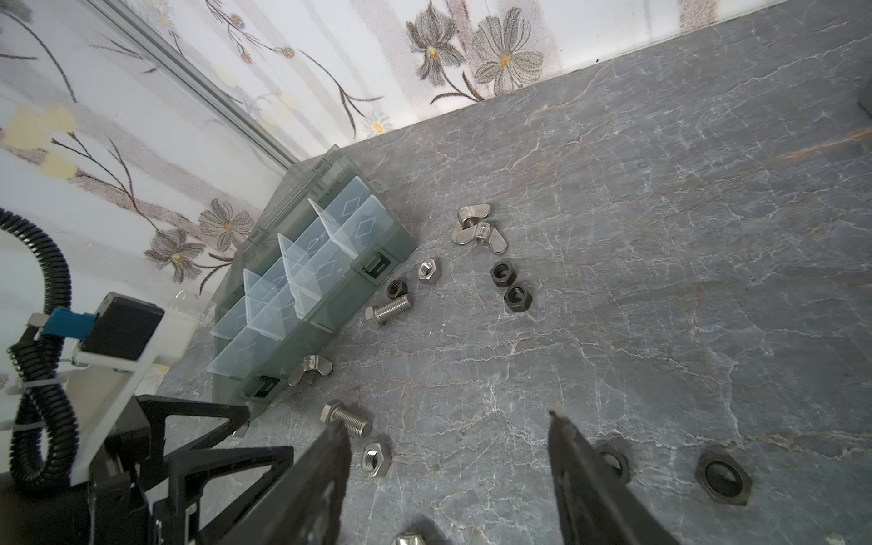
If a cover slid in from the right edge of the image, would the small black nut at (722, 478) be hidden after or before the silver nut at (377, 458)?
before

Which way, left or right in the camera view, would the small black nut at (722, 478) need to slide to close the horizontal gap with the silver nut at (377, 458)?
left

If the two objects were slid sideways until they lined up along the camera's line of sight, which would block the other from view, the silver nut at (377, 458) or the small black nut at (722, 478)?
the small black nut

